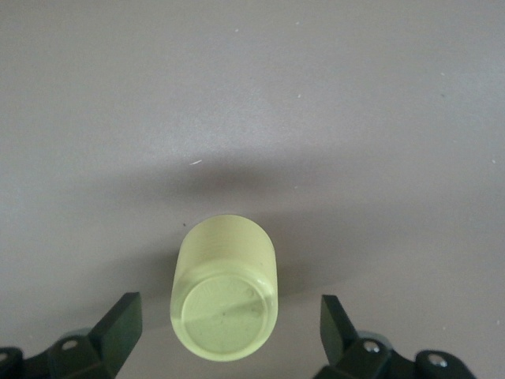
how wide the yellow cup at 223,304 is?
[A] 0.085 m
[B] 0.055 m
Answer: B
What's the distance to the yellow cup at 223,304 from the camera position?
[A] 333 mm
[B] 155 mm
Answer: B
